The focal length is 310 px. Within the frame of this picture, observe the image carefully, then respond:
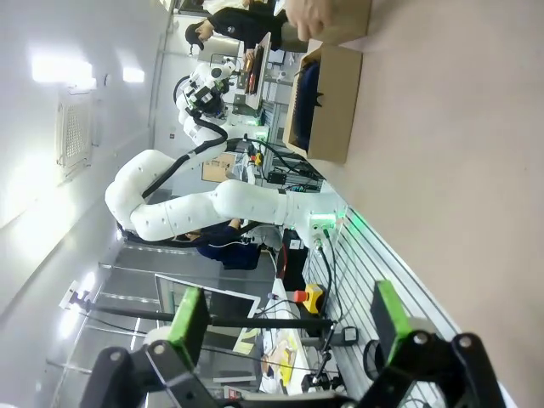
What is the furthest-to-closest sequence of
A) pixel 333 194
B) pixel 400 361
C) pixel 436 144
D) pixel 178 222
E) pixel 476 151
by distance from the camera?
pixel 333 194
pixel 178 222
pixel 436 144
pixel 476 151
pixel 400 361

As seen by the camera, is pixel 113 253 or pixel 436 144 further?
pixel 113 253

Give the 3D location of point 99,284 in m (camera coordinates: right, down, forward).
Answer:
(-2.148, 0.925, 3.307)

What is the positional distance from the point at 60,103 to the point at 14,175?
80.1 cm

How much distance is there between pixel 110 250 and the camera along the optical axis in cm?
360.0

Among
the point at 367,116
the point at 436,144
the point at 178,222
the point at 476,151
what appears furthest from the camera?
the point at 178,222

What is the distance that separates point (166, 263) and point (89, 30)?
305.2cm

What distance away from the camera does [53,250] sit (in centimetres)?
235.1

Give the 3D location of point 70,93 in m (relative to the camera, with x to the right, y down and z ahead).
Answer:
(-1.774, -1.032, 2.153)

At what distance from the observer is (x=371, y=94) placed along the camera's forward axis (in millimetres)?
524

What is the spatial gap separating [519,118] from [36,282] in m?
3.02

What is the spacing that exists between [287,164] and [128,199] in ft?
6.46

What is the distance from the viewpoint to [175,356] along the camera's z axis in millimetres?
88

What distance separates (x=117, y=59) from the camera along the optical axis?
2.95 m

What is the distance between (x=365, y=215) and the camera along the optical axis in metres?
0.52

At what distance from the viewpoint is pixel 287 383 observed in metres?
0.90

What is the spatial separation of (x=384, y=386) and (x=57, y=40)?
281.7cm

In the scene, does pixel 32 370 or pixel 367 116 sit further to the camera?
pixel 32 370

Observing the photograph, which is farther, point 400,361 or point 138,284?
point 138,284

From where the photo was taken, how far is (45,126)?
1885 mm

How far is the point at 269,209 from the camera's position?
90.9cm

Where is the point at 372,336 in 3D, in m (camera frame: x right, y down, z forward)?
(0.242, 0.303, 0.664)

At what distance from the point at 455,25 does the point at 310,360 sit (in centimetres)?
88.4
